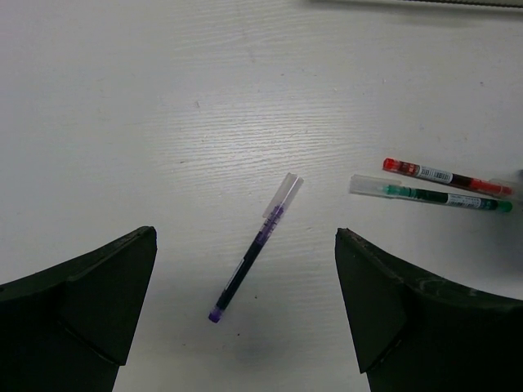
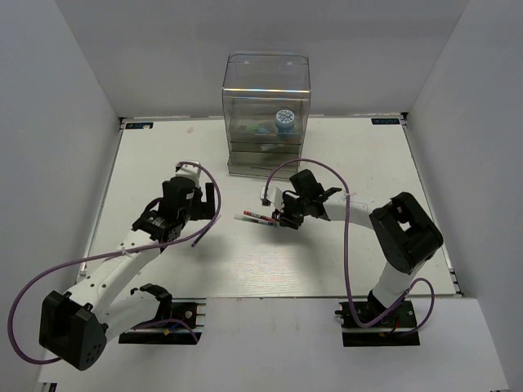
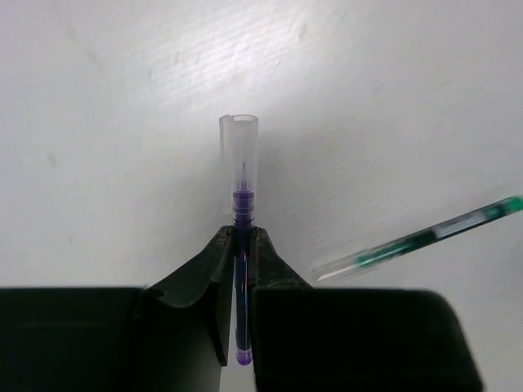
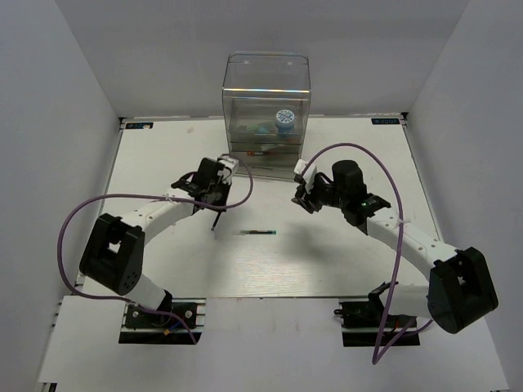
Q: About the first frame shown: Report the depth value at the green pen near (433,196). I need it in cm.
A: 27.4 cm
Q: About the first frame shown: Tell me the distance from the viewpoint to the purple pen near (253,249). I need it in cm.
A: 27.1 cm
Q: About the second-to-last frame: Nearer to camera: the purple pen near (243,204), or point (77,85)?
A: the purple pen near (243,204)
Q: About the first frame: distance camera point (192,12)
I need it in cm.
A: 28.0 cm
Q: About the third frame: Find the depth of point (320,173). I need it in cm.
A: 19.8 cm
